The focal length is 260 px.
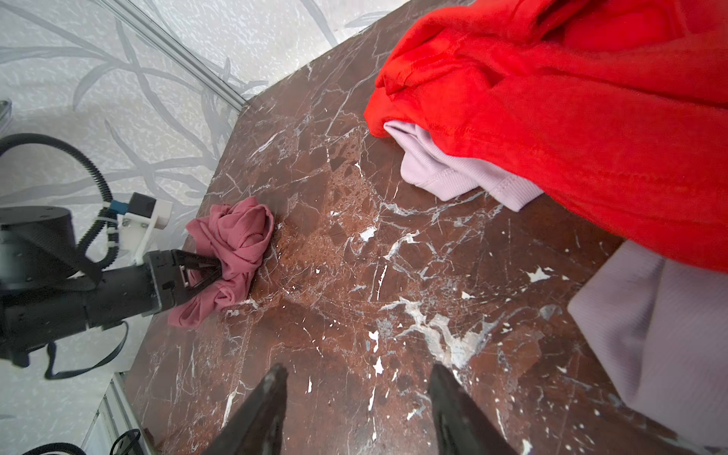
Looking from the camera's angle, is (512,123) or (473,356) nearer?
(512,123)

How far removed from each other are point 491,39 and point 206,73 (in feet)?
2.622

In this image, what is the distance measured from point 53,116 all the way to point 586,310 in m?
0.873

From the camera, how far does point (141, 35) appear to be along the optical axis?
0.618 m

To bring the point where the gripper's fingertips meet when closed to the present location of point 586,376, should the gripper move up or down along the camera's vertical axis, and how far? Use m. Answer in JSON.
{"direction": "down", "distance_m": 0.030}

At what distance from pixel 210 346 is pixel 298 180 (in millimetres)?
277

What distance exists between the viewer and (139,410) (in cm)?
45.6

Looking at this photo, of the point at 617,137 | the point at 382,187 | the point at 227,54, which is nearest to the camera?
the point at 617,137

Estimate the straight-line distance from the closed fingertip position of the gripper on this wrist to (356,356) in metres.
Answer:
0.158

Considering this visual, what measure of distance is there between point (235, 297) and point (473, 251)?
323 millimetres

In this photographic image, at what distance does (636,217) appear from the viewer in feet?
0.406

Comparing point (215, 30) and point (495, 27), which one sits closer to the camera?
point (495, 27)

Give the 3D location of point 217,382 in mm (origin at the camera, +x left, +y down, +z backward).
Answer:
(188, 197, -352)

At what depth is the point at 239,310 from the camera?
1.254 ft

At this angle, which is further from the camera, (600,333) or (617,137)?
(600,333)

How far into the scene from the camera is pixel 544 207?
191 mm

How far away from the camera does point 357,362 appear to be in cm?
23.8

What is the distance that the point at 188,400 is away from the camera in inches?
14.87

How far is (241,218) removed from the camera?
1.219ft

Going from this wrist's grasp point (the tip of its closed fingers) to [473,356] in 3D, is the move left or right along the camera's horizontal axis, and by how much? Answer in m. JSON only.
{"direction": "right", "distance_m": 0.087}

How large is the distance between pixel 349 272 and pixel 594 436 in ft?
0.677

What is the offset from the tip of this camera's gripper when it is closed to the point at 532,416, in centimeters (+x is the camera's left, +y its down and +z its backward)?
(-11.0, 5.6, -6.2)

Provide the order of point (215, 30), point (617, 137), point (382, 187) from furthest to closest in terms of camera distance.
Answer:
point (215, 30), point (382, 187), point (617, 137)

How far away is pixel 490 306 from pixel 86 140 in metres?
0.808

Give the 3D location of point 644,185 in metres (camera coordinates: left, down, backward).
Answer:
(-0.130, -0.018, -0.115)

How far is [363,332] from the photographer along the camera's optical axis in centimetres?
24.6

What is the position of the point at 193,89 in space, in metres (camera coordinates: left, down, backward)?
(0.444, -0.361, -0.707)
